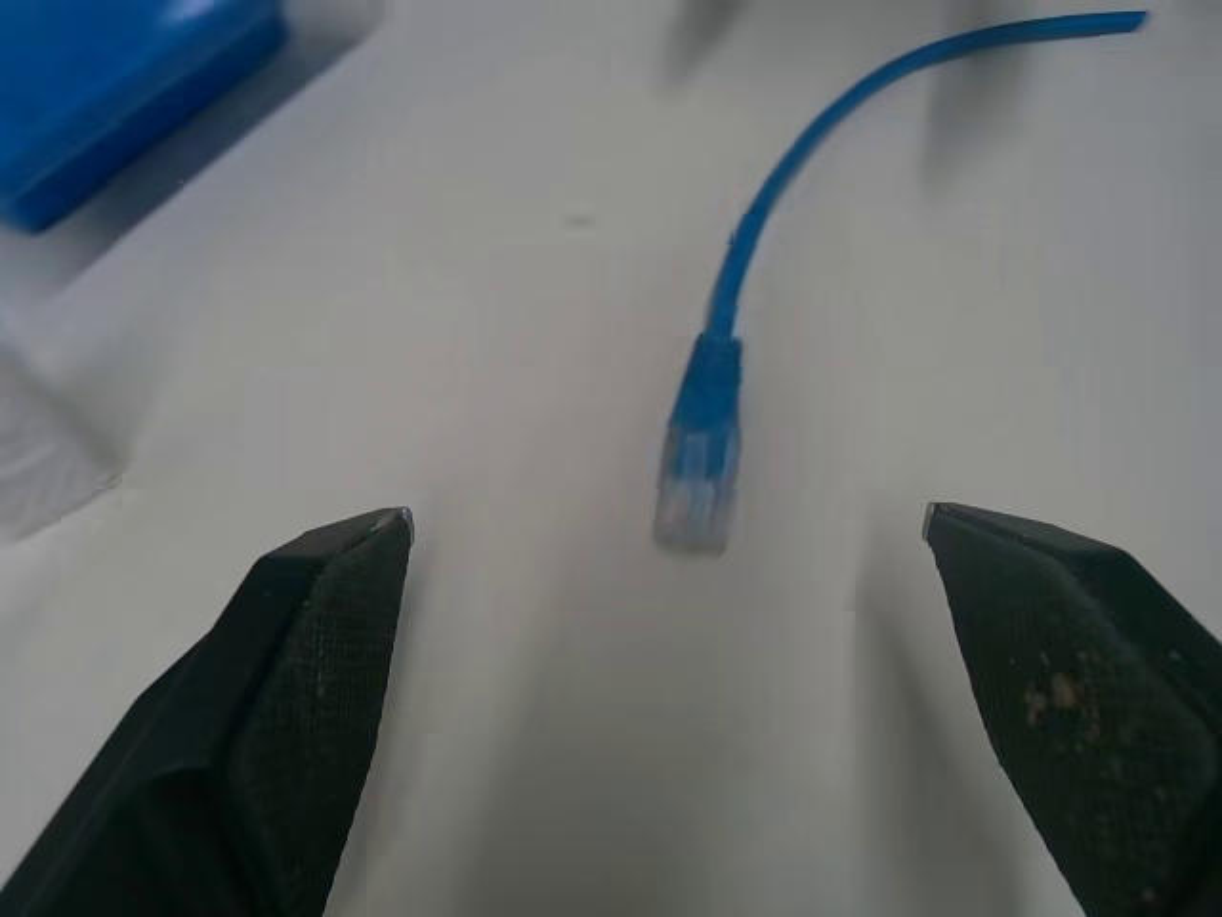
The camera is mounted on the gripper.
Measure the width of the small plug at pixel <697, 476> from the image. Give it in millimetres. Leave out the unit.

12

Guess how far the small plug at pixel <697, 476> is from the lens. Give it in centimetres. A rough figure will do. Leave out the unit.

13

